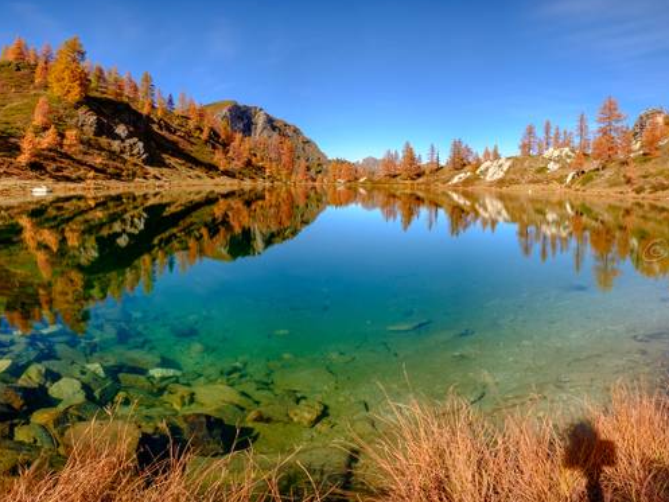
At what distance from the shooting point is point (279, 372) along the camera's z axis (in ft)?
46.1

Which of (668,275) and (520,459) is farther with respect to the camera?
(668,275)

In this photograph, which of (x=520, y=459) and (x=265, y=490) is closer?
(x=520, y=459)

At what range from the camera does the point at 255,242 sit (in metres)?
38.1

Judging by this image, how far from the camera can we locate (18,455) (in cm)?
825

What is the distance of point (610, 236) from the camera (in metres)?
42.0

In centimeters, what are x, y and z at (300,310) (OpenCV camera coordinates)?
(-162, 272, 2055)

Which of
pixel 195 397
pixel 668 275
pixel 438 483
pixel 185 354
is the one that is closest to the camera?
pixel 438 483

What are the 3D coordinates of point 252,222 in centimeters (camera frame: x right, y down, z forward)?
(-937, -313, 5010)

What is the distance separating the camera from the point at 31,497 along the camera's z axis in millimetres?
4847

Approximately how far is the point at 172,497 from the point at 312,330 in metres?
12.5

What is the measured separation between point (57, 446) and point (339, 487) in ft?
19.1

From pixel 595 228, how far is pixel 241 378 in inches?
1805

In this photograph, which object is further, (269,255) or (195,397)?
(269,255)

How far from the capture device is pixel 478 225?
54535 mm

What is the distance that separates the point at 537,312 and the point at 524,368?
7.02 meters

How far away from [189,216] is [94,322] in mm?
37880

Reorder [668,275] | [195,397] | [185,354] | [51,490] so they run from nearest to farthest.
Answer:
[51,490], [195,397], [185,354], [668,275]

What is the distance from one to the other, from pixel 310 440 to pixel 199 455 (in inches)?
97.6

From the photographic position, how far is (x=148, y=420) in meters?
10.4

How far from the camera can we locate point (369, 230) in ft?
169

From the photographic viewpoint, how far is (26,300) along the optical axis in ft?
61.1

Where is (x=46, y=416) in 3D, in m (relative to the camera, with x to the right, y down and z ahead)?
(-6.64, 3.80, 10.01)
